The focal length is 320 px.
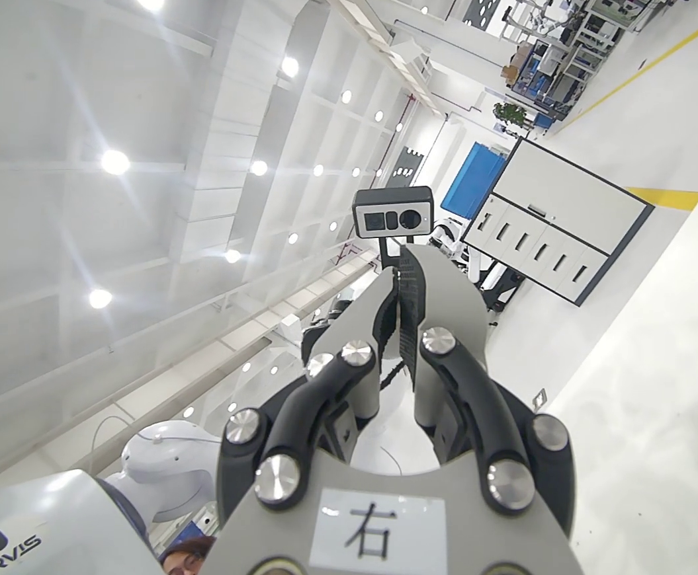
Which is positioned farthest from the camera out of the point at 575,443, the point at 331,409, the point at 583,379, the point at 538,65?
the point at 538,65

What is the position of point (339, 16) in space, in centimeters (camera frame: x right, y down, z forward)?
(-13.3, -361.8, 387.2)

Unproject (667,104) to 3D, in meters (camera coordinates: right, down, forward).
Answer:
(2.478, -1.423, 1.975)

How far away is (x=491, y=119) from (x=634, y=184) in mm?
4536

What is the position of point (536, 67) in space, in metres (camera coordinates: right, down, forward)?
(3.160, -3.715, 4.625)

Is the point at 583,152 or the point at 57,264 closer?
the point at 57,264

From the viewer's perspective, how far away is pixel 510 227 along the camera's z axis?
1954 mm

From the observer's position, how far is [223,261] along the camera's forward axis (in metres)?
4.547

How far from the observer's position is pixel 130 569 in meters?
0.362

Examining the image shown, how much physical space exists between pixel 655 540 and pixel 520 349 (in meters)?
2.688

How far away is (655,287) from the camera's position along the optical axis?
1.129ft

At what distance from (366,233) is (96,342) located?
4326mm

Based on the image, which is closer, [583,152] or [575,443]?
[575,443]

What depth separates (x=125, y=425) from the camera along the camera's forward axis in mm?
3748

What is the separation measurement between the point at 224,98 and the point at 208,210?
1268 millimetres

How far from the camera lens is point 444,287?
0.100 metres

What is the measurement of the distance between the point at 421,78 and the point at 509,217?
4859 mm

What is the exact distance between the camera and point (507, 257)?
2028 mm

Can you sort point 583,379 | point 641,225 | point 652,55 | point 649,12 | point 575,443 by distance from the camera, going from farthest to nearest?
point 649,12 > point 652,55 > point 641,225 > point 583,379 > point 575,443

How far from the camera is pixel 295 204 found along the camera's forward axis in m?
5.204

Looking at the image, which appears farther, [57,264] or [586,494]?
[57,264]

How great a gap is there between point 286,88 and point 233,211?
5.531 ft

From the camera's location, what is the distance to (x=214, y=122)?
3.266 metres
